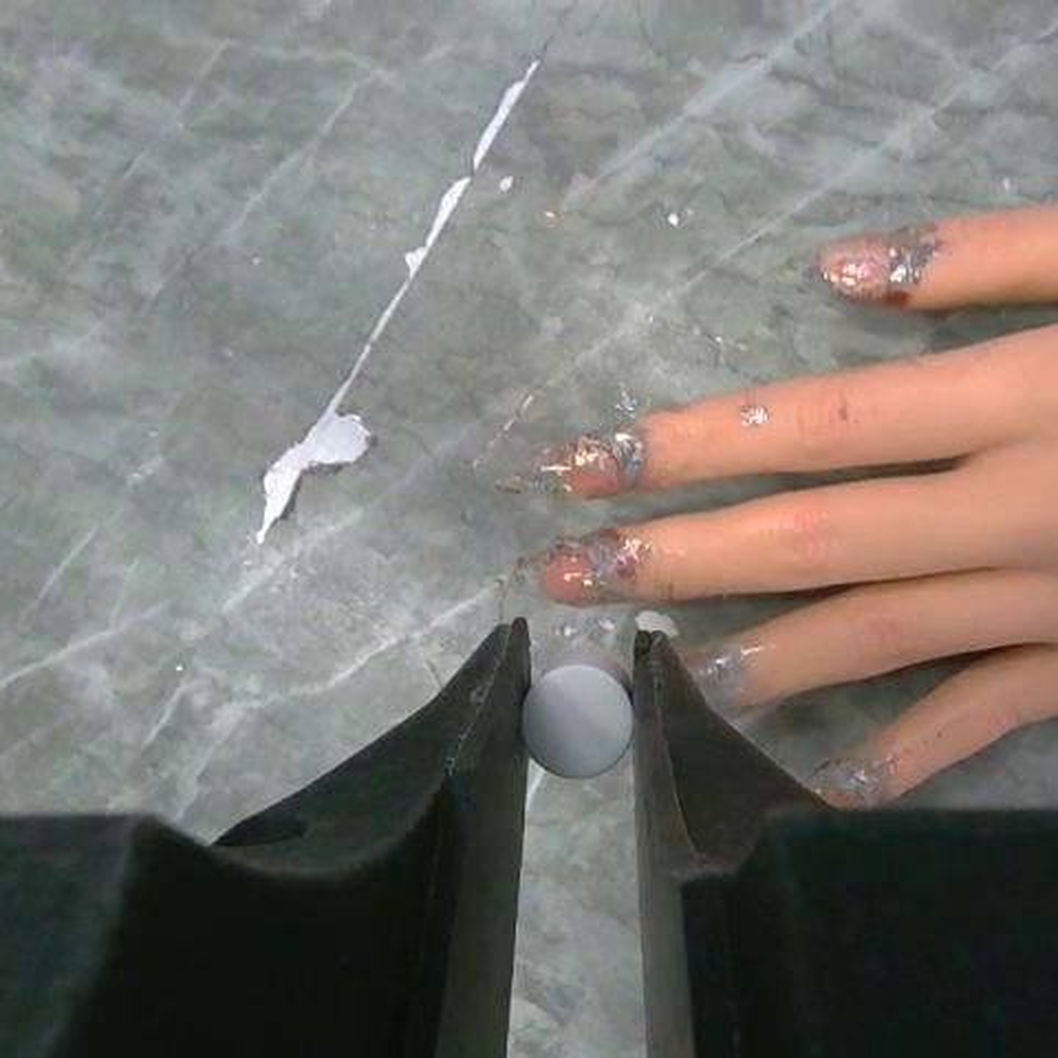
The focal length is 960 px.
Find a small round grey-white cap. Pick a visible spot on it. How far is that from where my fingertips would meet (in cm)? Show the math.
Where the fingertips would meet: pixel (579, 645), depth ~ 14.9 cm
Small round grey-white cap: pixel (576, 706), depth ~ 13.3 cm
Forward = object depth - fingertip depth = 13.3 - 14.9 = -1.6 cm
Right of the fingertips ~ 0.0 cm
Down from the fingertips ~ 0.7 cm
Total distance = sqrt(forward**2 + right**2 + down**2) = sqrt((-1.6)**2 + 0.0**2 + 0.7**2) = 1.7 cm
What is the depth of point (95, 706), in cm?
22.1
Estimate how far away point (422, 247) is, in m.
0.20
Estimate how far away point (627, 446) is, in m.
0.17
